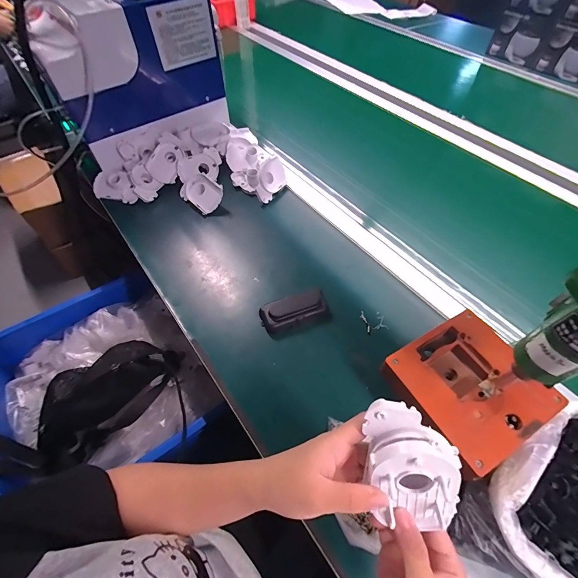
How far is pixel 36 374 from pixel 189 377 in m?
0.335

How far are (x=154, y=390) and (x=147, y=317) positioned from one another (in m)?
0.193

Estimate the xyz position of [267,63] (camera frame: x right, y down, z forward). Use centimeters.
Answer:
(-8.7, -93.0, 130.8)

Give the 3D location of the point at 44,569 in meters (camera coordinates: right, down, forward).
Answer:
(-0.159, 0.182, 0.206)

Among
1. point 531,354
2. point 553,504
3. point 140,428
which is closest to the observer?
point 531,354

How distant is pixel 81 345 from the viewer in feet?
2.264

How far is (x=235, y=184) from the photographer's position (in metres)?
0.682

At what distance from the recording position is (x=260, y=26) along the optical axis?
3.738 ft

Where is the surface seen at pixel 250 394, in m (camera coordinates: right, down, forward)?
(-0.057, 0.154, 0.461)

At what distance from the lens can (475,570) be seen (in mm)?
337

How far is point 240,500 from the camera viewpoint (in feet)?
0.857

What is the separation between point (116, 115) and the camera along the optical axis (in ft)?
2.008

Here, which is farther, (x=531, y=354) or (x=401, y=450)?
(x=531, y=354)

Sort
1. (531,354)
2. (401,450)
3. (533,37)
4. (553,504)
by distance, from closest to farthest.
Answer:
(401,450)
(531,354)
(553,504)
(533,37)

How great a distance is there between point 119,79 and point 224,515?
701 millimetres

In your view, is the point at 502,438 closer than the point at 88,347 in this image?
Yes

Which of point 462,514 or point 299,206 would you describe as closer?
point 462,514

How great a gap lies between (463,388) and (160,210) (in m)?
0.627

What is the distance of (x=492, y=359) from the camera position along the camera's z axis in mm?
393

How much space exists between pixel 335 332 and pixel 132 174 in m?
0.514

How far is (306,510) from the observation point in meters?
0.245

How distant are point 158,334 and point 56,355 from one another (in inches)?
9.31

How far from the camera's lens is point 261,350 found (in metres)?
0.490
